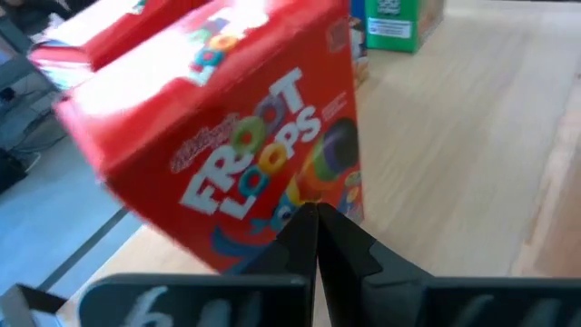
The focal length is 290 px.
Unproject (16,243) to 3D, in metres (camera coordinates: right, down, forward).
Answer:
(-1.553, 0.436, 1.642)

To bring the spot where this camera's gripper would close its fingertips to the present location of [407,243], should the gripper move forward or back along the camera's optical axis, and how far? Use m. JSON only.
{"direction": "forward", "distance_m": 0.041}

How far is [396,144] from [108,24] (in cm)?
16.5

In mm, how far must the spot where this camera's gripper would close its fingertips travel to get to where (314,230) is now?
30

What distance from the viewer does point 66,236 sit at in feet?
5.19

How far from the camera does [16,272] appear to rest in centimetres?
150.2

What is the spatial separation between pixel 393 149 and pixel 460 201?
0.170ft

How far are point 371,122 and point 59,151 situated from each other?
2661mm

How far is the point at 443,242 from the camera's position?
147 millimetres

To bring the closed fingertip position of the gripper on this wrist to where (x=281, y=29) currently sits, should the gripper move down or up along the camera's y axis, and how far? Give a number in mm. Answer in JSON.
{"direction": "up", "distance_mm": 48}

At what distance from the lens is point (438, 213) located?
0.16 meters

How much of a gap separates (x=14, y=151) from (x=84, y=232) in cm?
135.7

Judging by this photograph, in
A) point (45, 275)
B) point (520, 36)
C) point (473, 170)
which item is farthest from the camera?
point (45, 275)

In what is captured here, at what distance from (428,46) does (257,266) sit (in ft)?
0.85

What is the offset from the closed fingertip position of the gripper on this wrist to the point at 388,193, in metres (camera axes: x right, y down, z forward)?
(0.046, -0.003, 0.063)

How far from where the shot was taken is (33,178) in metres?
2.03

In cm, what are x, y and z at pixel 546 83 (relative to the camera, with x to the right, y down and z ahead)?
(17.1, -5.6, 19.5)

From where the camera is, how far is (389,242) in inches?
6.05

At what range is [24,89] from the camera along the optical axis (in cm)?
249.6

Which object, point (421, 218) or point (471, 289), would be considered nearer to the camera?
point (471, 289)

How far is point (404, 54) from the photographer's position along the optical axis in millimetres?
254

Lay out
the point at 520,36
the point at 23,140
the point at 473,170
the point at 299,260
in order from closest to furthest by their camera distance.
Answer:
the point at 299,260
the point at 473,170
the point at 520,36
the point at 23,140

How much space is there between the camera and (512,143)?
17.2 centimetres

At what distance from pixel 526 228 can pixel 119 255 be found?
23.3cm

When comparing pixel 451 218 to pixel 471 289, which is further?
pixel 451 218

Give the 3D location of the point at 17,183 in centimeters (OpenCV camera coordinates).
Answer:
(-191.9, 12.2, 203.3)
